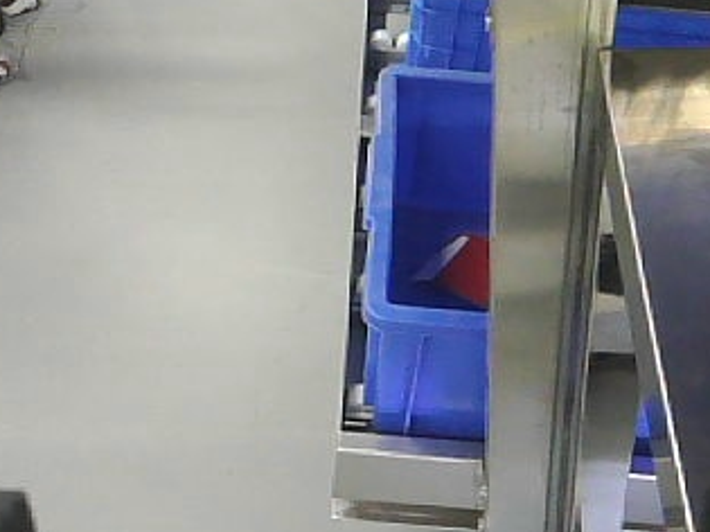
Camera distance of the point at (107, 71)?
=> 205.4 centimeters
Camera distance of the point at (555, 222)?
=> 66.8 centimeters
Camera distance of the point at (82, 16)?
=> 220.5 centimeters
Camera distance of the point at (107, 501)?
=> 134.2 centimeters
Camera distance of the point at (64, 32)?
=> 217.0 centimeters
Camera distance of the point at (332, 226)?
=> 168.7 centimeters
